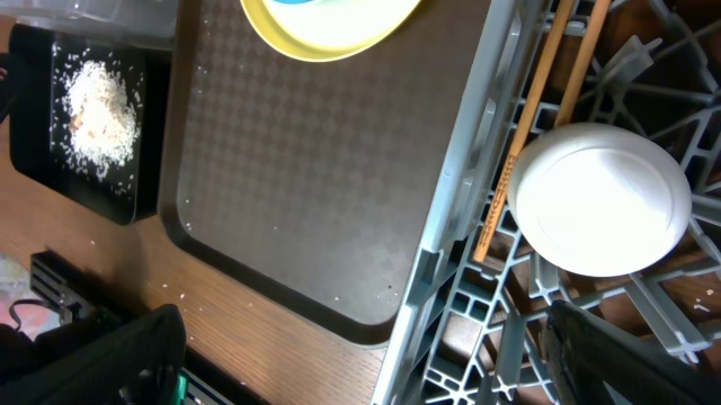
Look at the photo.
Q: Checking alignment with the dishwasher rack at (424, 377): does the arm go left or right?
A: right
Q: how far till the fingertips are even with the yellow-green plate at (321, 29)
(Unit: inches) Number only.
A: 9.8
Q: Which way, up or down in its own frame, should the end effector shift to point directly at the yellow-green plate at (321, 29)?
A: up
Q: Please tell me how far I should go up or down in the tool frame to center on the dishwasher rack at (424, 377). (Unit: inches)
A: down 6.5
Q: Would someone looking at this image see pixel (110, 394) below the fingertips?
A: yes
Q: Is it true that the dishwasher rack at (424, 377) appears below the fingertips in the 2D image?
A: yes
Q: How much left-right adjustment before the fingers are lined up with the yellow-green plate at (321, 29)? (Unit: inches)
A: left 1.2
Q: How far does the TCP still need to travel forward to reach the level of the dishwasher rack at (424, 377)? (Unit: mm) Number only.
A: 124
